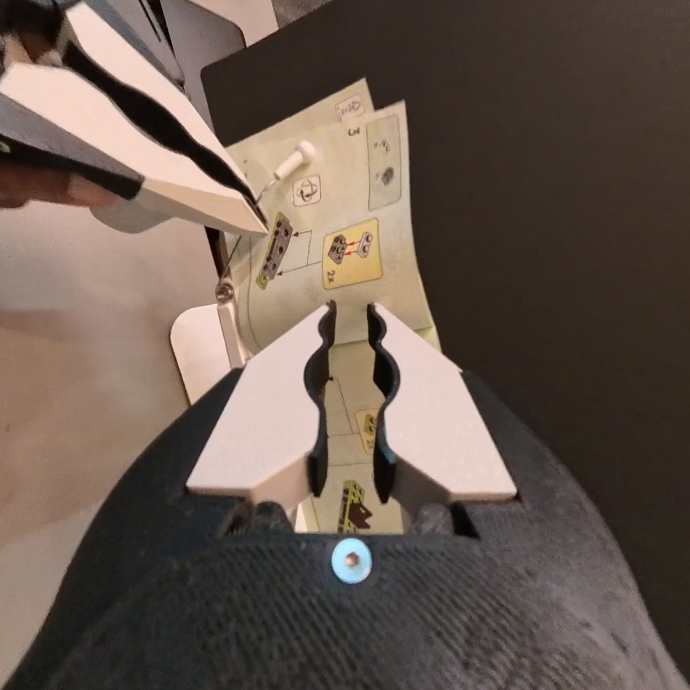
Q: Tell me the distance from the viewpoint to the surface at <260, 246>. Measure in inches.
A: About 7 in.
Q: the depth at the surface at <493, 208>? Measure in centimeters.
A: About 15 cm.
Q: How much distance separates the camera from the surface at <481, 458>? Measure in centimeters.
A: About 7 cm.
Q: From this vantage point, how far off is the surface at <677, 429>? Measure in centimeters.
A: About 13 cm.
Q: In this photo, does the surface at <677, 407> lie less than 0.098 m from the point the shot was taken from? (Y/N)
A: N.
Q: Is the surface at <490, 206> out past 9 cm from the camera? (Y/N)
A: Y.
